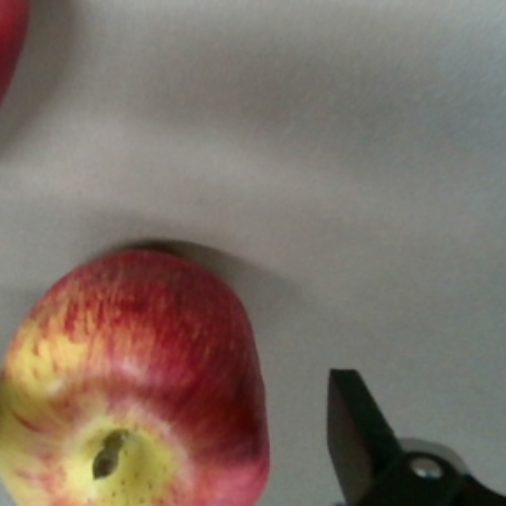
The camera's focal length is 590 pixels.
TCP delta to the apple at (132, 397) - Left: 0 centimeters, then up: 2 centimeters, then back: 3 centimeters.
